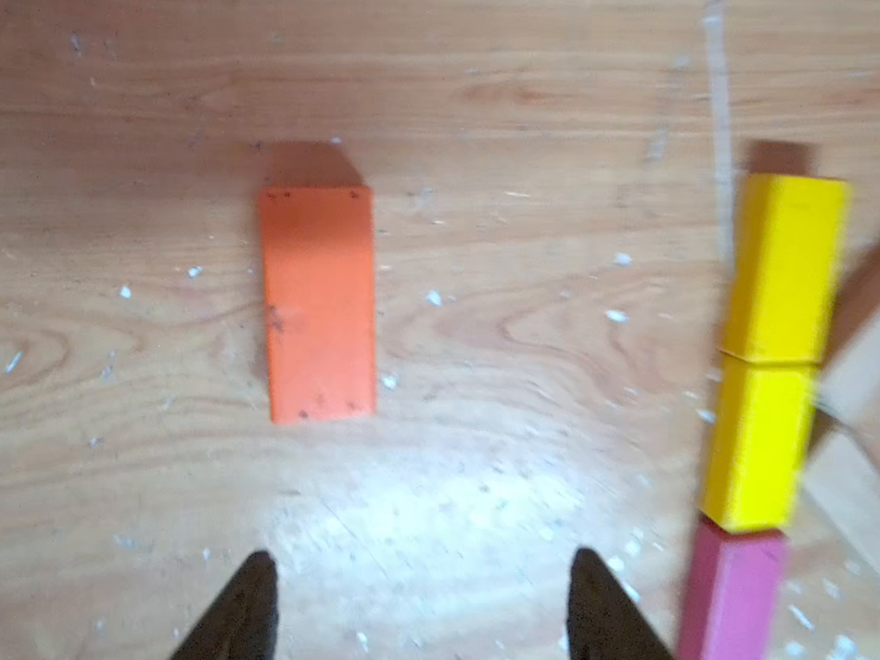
From the wrist camera's view, toward which side should the magenta block located at 735,561 be moved to get in line with the gripper? Left
which way from the wooden block located at 314,221 are the jaws in the image, right or left? Right
Which direction on screen, down or up, brings the wooden block located at 314,221 to the magenta block located at 735,561? Down
The plain wood block located at 846,487: which way does the wooden block located at 314,221 have to move to get there, right or left? Right
So to get the plain wood block located at 846,487 to the wooden block located at 314,221, are we moving it closer to the camera or farther from the camera? Closer
To get the wooden block located at 314,221 onto the plain wood block located at 846,487, is the required image direction down or up? Down
